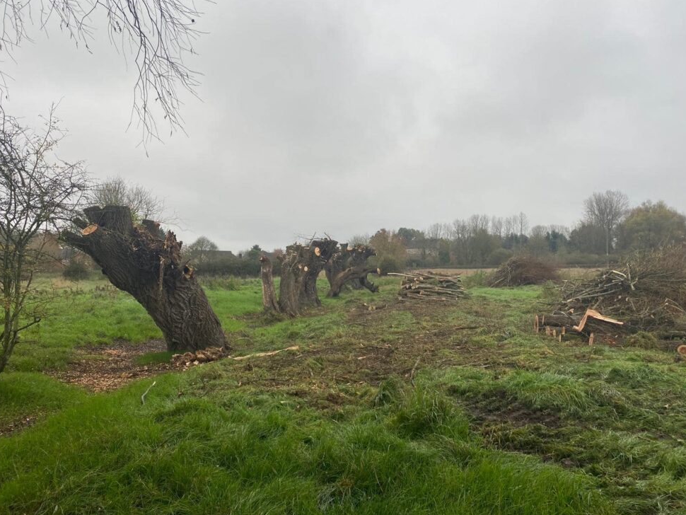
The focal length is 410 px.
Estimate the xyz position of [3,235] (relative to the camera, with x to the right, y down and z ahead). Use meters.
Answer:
(-4.53, -0.29, 5.43)

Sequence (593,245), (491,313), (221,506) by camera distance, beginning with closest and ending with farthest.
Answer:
(221,506) < (491,313) < (593,245)

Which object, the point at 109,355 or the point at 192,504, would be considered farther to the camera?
the point at 109,355

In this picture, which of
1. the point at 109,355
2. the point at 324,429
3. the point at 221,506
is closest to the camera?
the point at 221,506

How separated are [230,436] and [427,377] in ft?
10.8

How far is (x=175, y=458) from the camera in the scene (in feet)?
10.1

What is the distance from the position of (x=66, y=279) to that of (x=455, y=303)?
14.9 m

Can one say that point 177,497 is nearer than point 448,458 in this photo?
Yes

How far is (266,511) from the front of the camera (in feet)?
8.29

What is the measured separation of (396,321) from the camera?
42.1ft

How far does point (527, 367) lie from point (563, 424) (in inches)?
101

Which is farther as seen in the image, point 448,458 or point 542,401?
point 542,401

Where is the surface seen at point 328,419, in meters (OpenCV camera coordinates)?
(-0.15, 1.73, 4.33)

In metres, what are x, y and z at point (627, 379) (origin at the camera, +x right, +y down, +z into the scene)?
(3.85, 1.65, 5.48)

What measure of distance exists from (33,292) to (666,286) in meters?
15.2

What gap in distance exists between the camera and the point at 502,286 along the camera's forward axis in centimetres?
2690

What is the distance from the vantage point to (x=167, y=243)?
29.3 feet

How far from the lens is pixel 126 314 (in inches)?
527

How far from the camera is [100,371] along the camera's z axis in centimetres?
755

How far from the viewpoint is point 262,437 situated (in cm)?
375

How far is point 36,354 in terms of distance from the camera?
7724 millimetres

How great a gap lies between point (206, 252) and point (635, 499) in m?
38.0

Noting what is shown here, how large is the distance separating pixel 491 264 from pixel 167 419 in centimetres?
4514
